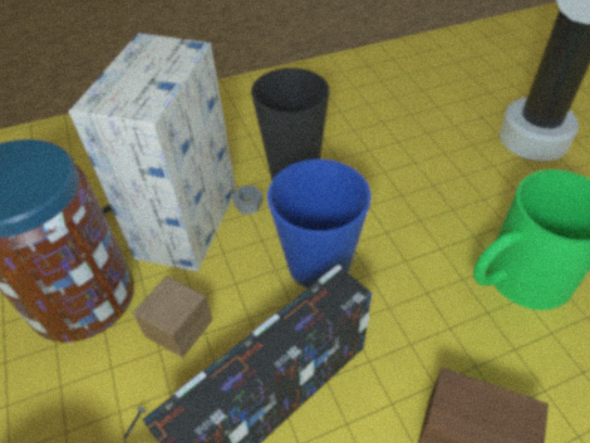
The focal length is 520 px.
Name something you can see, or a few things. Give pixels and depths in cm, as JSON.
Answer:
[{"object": "box", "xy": [161, 147], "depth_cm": 36.7}, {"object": "mug", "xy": [541, 254], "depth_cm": 38.9}, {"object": "block", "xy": [483, 428], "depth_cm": 32.4}, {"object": "cup", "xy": [290, 128], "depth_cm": 46.6}]

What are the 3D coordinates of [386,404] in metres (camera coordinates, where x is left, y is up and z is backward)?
(-0.069, -0.140, -0.390)

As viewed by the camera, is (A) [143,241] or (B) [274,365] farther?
(A) [143,241]

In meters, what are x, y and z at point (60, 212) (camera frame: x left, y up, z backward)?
(0.153, 0.006, -0.350)

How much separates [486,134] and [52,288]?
0.472 m

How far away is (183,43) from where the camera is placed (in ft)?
1.369

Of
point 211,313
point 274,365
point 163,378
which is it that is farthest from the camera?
point 211,313

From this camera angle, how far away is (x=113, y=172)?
1.316ft

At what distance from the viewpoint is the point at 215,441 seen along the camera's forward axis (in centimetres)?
31.3

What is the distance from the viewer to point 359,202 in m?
0.429

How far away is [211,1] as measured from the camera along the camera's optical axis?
2726 millimetres

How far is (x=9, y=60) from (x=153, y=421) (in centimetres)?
254.1

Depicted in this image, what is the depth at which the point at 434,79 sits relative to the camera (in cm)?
66.7

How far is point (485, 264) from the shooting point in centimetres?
39.8

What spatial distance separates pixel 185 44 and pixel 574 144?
1.439ft

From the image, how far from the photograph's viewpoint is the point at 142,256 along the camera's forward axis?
0.483m

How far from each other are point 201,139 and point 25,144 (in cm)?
12.6
